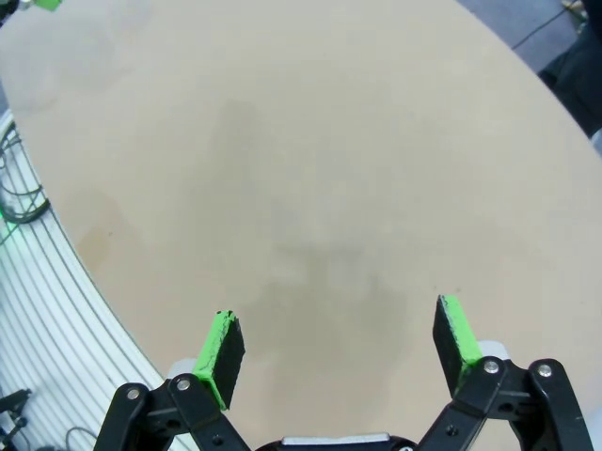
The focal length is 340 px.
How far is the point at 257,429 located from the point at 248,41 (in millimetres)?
437

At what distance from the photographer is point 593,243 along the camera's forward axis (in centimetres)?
33.0

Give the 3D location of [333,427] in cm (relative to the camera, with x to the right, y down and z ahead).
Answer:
(3.2, 20.2, 31.1)

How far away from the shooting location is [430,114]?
0.35 meters

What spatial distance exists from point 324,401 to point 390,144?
27.5 centimetres

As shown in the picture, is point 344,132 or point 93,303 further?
point 93,303

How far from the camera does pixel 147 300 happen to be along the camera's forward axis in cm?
32.9

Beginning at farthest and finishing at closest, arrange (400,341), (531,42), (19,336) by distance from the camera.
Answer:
1. (531,42)
2. (19,336)
3. (400,341)

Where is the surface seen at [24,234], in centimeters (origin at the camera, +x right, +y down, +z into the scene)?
(-51.7, 0.5, 48.6)

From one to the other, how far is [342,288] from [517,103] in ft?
1.06

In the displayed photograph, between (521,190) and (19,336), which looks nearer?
(521,190)

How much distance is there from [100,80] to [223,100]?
0.18 m

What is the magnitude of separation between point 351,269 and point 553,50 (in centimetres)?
197.6

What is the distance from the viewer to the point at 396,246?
1.089 feet

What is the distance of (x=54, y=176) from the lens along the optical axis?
1.140 feet

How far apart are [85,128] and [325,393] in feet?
1.37

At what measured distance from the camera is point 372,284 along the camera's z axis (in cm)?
32.8

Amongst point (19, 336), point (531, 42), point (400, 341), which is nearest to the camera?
point (400, 341)

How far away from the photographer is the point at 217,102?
0.35m

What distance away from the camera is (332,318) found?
12.77 inches

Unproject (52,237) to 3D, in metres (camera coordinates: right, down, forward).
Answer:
(-0.438, 0.010, 0.486)

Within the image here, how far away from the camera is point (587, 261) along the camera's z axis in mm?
327

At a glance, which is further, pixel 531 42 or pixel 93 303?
pixel 531 42
